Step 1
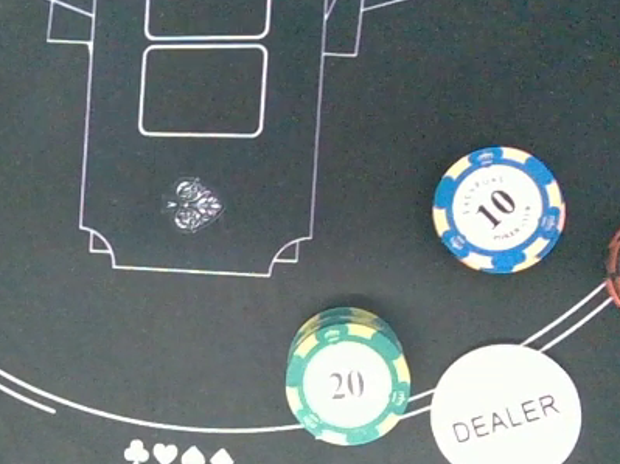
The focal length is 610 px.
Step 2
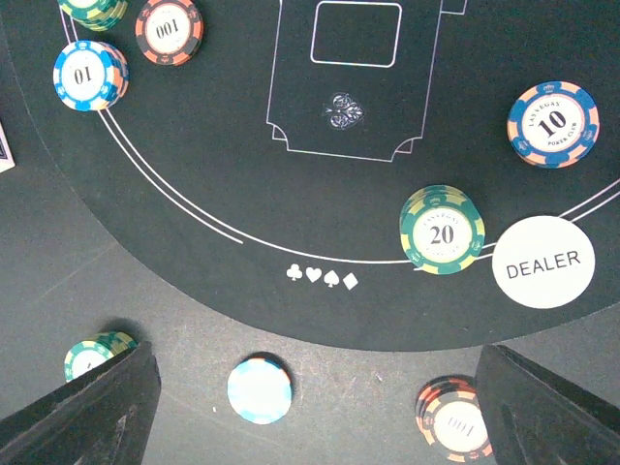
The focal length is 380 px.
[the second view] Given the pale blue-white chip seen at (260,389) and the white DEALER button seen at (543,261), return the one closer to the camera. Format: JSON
{"answer": "white DEALER button"}

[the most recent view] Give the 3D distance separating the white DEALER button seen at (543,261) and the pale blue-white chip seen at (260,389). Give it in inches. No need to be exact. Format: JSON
{"answer_in": 7}

